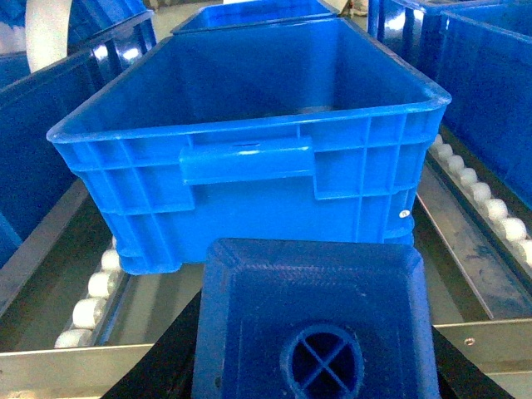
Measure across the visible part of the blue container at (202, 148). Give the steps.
Physical size ≈ 29.5 cm
Opposite edges: (69, 165), (440, 120)
Apparent size = √((440 - 69)² + (165 - 120)²) = 374 px
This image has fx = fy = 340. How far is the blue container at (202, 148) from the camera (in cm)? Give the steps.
Depth = focal length · physical size / apparent size = 340 · 29.5 / 374 = 26.8 cm
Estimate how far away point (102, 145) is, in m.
0.258
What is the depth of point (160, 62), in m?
0.518
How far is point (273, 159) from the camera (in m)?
0.249
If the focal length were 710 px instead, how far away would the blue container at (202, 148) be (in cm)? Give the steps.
Depth = focal length · physical size / apparent size = 710 · 29.5 / 374 = 56.0 cm
